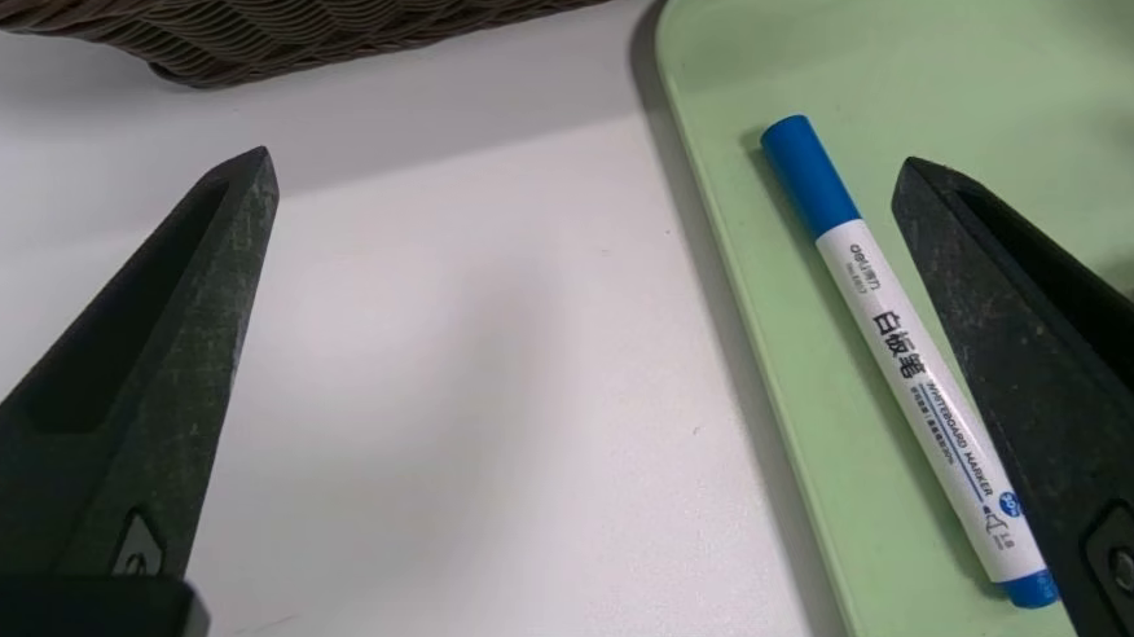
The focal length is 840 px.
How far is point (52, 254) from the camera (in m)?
0.279
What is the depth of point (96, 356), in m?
0.081
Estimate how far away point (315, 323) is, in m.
0.262
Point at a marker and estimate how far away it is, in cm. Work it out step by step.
Pixel: (896, 352)
Edge pixels: (784, 117), (1042, 608)
Size in pixels = sqrt((1042 - 784)**2 + (608 - 117)**2) = 555 px
Actual size ~ 14.5 cm
Depth = focal length * actual size / size in pixels = 840 * 14.5 / 555 = 21.9 cm
